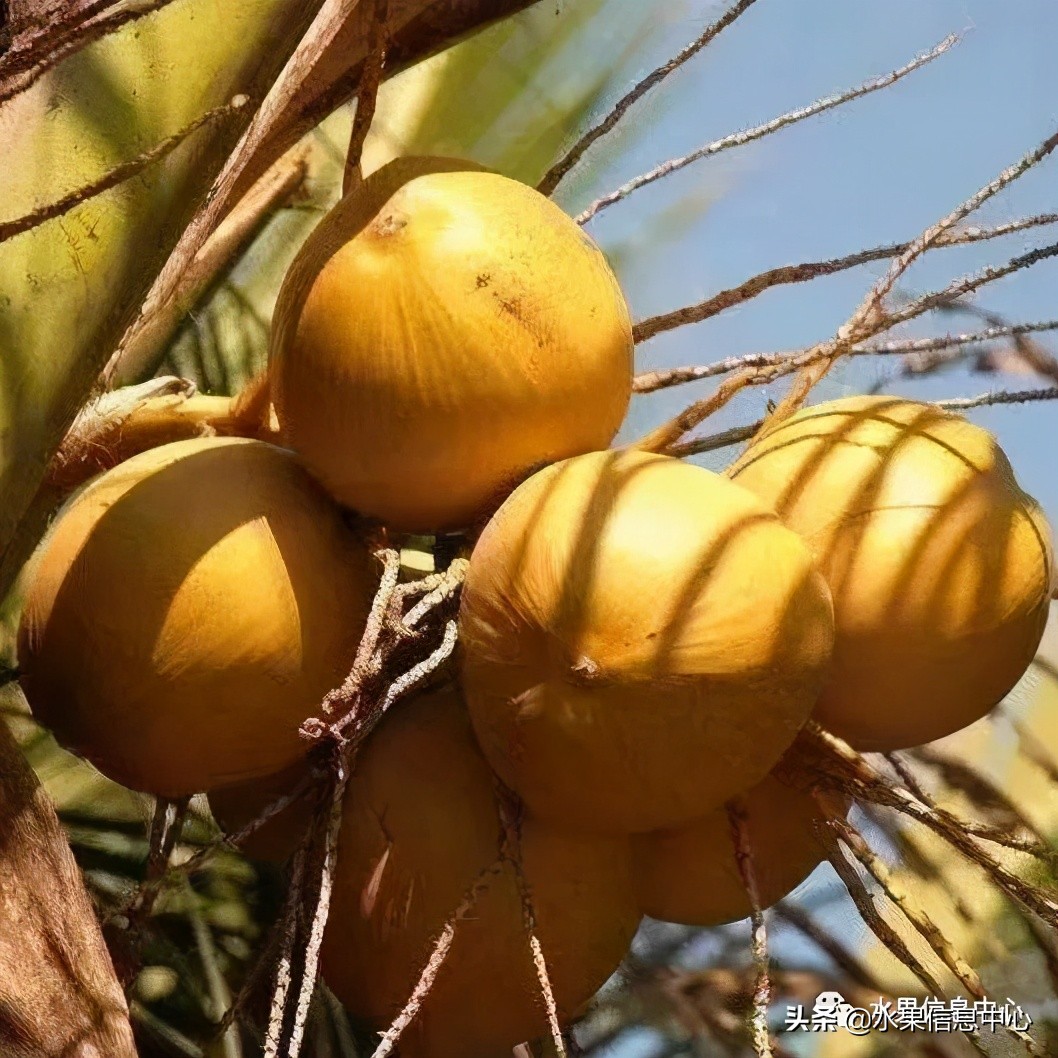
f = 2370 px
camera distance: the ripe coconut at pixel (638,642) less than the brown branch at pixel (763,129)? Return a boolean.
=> true
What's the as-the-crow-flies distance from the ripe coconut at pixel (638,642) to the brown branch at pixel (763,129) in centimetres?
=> around 35.6 cm
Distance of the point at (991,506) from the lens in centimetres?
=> around 116.5 cm
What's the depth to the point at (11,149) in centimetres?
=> around 106.3 cm
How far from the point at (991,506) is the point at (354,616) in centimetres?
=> around 31.8 cm
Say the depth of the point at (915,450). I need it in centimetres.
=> around 117.1 cm
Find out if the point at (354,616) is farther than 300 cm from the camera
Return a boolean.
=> false
